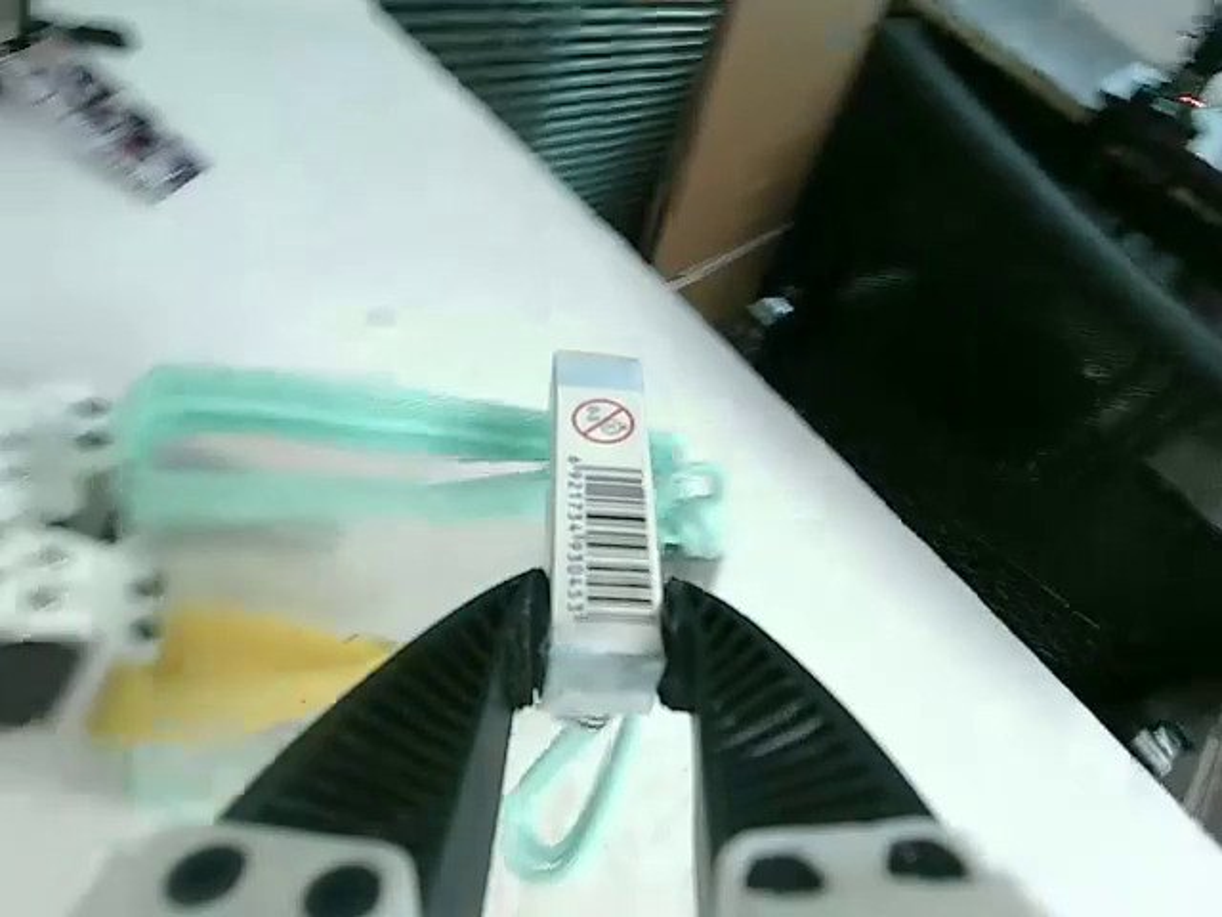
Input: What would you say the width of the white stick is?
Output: approx. 1.8 centimeters
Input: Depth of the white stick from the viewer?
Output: approx. 14.9 centimeters
